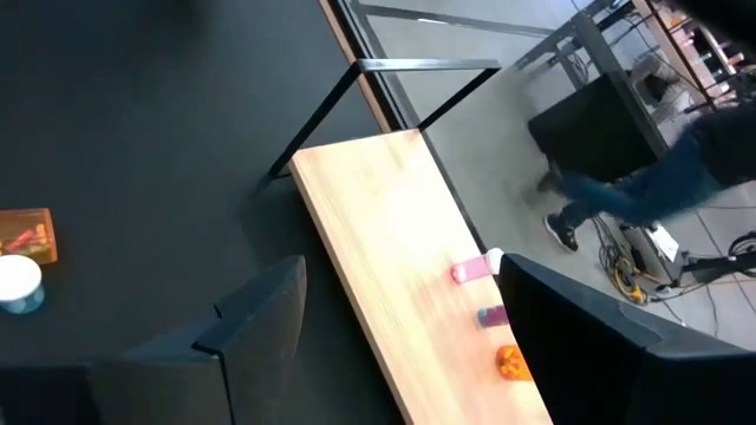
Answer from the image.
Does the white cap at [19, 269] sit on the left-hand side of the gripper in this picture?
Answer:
Yes.
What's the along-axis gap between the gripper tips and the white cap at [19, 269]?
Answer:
Approx. 99 mm.
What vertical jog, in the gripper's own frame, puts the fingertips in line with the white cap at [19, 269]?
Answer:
55 mm down.
